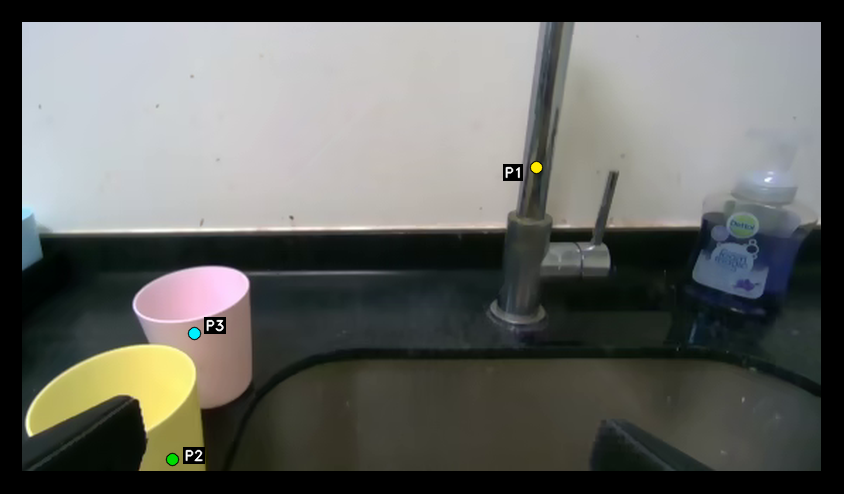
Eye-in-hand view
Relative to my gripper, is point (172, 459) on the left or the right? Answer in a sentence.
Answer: Aligning the TCP with point (172, 459) requires a shift to the left.
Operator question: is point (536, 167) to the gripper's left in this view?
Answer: no
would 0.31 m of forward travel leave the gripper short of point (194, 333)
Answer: no
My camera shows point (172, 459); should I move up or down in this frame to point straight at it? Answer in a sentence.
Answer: From the wrist cam's viewpoint, getting the tool on point (172, 459) means going down.
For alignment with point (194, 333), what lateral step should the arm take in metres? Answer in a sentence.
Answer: In the left-right direction, point (194, 333) is displaced from the claw by 0.114 m to the left.
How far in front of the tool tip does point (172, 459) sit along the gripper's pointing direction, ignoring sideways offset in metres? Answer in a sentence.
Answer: For the fingertips to be even with point (172, 459), the arm must advance 0.080 m.
